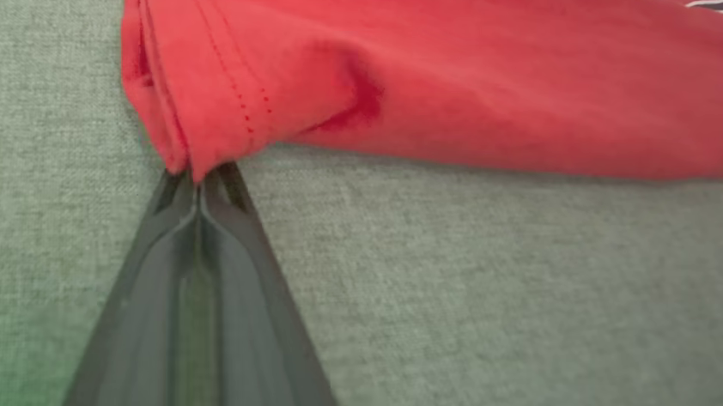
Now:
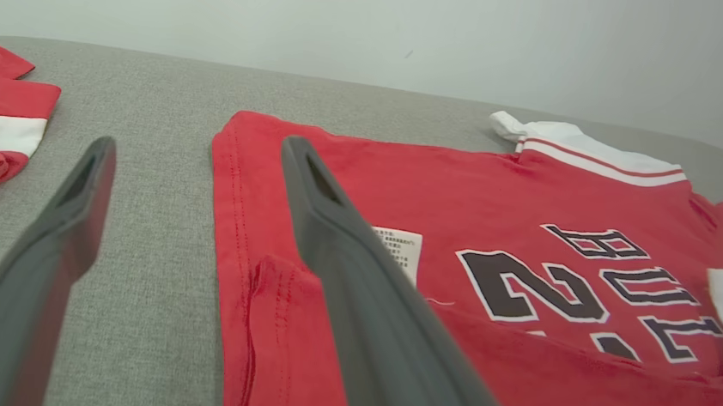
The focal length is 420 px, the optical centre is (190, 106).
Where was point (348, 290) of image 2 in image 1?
on the gripper
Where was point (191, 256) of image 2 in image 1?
[102, 179]
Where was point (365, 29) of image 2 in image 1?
out of view
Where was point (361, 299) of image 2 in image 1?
on the gripper
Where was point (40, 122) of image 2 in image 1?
out of view
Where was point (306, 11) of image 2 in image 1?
out of view
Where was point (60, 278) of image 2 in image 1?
on the gripper
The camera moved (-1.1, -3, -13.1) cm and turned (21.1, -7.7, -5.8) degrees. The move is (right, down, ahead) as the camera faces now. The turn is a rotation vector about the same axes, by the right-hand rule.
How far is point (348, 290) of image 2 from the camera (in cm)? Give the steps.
Same point in image 1: it moves with the camera, so can't triangulate
Depth ≈ 6.7 cm
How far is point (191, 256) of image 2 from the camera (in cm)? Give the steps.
Same point in image 1: (102, 179)
Lens distortion: small
With the camera's turn undone = (102, 179) rotated by (-21.1, 7.7, 5.8) degrees = (136, 346)
Disparity in y = 346 − 256 = 90 px
Pixels from centre = 346 − 106 = 240 px
Depth = (focal length × move down − pixels from centre × move ahead) ÷ disparity = (420 × (-3) − 240 × (-13.1)) ÷ 90 = (-1260 − (-3144)) ÷ 90 = 1884 ÷ 90 = 20.9 cm
